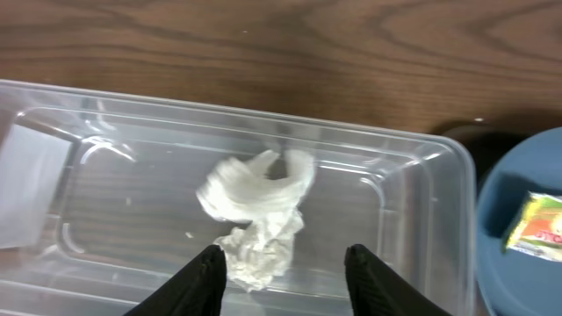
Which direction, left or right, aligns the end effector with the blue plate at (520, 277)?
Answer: Easy: right.
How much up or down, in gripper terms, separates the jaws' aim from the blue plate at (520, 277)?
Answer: 5.2 in down relative to the gripper axis.
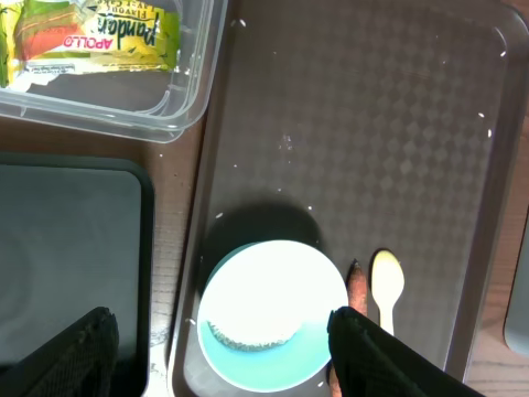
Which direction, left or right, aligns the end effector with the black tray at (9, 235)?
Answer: Easy: left.
